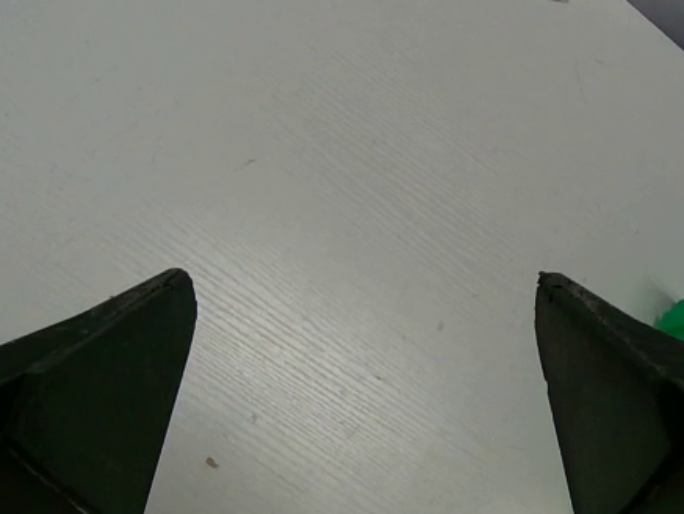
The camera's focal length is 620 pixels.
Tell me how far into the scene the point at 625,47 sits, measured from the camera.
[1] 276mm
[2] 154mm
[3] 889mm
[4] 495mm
[4]
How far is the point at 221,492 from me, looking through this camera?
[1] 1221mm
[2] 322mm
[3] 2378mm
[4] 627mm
[2]
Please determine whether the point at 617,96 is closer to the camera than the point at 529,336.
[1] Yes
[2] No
[2]
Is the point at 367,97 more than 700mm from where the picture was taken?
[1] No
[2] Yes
[1]
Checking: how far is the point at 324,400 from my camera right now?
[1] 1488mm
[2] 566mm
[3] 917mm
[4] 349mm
[4]
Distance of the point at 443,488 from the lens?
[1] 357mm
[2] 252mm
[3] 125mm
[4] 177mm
[1]
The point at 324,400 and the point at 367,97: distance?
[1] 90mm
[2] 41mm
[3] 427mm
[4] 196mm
[4]
